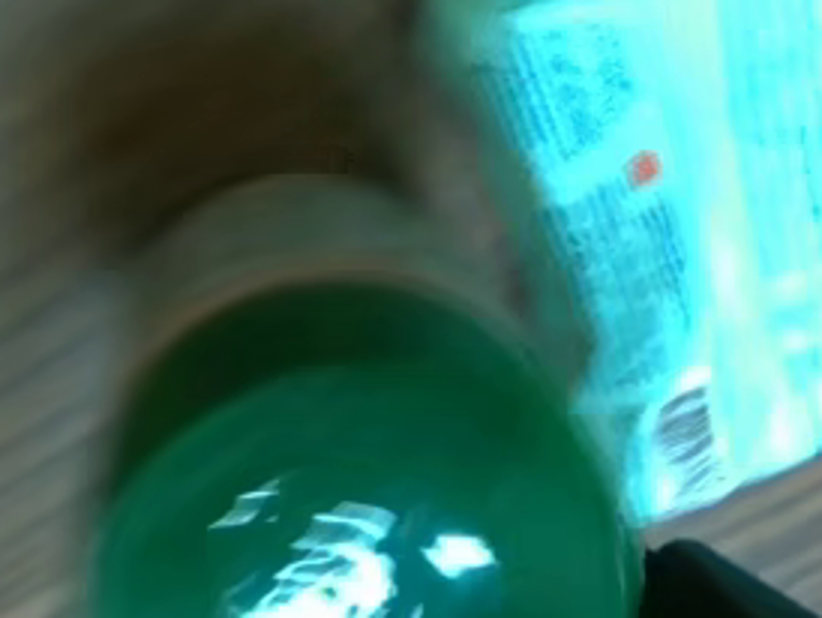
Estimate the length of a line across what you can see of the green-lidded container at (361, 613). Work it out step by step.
Physical size ≈ 5.1 cm
Edges: (112, 475), (607, 475)
Size in the image = 607 − 112 = 495 px
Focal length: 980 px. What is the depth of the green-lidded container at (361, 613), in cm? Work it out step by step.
Distance from the camera = focal length × physical size / size in the image = 980 × 5.1 / 495 = 10.1 cm
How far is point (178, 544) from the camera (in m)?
0.10
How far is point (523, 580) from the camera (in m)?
0.10
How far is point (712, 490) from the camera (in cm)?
17.5
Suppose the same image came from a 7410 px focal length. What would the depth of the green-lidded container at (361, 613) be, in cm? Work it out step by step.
Distance from the camera = focal length × physical size / size in the image = 7410 × 5.1 / 495 = 76.3 cm
